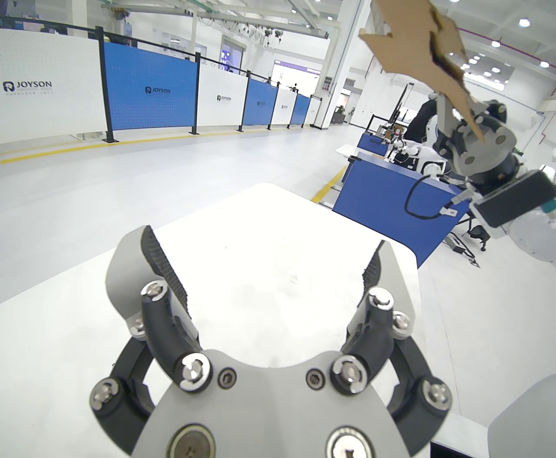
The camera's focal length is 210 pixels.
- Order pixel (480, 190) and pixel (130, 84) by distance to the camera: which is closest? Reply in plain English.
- Between pixel (480, 190) and pixel (130, 84), the lens is nearest to pixel (480, 190).
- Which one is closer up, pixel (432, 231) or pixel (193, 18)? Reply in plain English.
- Looking at pixel (432, 231) and pixel (193, 18), what sits nearer the lens is pixel (432, 231).
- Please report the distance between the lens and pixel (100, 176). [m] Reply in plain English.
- Looking through the camera, pixel (100, 176) is about 1.70 metres away.
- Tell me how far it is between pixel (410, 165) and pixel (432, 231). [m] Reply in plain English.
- The distance separating pixel (410, 165) and pixel (432, 231) is roughly 1.38 metres.
